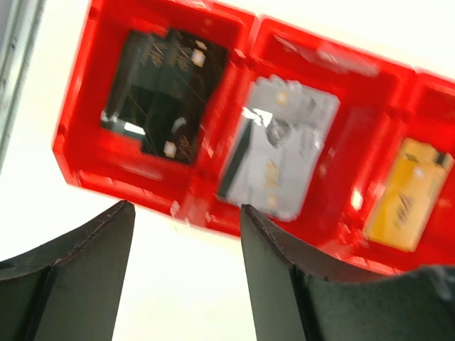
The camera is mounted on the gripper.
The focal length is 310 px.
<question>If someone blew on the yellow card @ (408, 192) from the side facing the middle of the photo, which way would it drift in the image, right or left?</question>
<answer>Right</answer>
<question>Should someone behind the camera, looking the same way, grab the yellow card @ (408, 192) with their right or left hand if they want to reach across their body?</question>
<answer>Left</answer>
